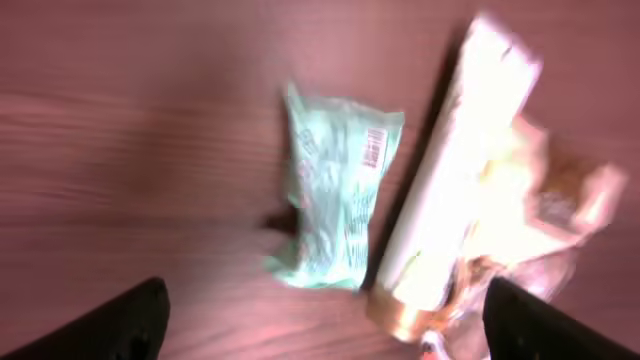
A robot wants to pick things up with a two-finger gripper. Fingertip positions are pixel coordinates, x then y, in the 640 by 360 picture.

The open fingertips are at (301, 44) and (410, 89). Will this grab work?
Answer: No

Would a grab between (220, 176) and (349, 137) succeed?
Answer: No

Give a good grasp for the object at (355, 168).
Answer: [[269, 178], [377, 200]]

